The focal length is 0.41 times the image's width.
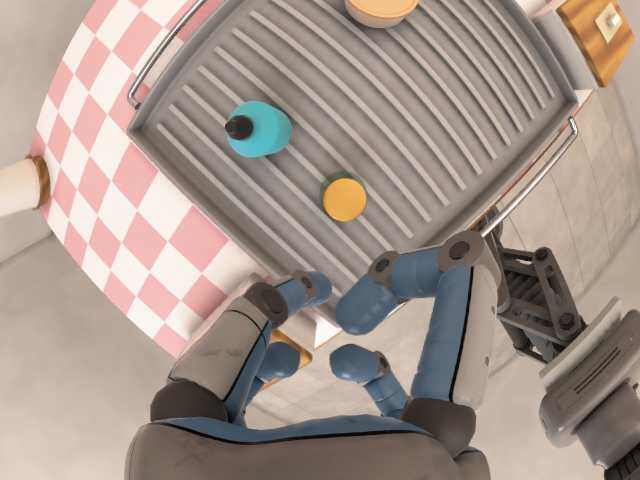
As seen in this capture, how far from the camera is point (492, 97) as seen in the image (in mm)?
356

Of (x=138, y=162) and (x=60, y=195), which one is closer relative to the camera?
(x=138, y=162)

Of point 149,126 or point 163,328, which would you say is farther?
point 163,328

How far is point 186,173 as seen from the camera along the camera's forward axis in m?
0.437

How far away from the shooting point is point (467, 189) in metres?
0.425

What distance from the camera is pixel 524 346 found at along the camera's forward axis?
1.606 feet

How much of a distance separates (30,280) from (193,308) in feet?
5.507

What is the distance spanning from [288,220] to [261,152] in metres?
0.158

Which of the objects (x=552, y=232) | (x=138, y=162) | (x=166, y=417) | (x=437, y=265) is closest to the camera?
(x=166, y=417)

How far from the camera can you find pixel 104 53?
1.105ft

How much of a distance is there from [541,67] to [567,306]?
468 mm

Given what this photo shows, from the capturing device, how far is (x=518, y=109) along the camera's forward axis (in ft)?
1.172

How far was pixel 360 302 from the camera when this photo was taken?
81 mm

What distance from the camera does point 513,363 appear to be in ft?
5.053

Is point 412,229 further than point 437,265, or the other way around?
point 412,229

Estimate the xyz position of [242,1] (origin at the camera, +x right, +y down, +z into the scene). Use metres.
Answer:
(-0.136, -0.418, 0.311)

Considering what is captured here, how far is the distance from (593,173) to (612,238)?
2.328 ft

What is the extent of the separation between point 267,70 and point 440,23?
31.2cm

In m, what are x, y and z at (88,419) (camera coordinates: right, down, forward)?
(-1.305, 1.012, 0.808)

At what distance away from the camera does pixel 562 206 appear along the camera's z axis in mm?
1125

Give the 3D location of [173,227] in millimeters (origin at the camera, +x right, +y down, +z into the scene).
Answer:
(-302, -26, 483)

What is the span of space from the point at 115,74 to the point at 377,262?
2.110 feet

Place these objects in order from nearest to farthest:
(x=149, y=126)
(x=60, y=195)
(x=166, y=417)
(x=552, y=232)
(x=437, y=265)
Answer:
(x=166, y=417) < (x=437, y=265) < (x=149, y=126) < (x=60, y=195) < (x=552, y=232)
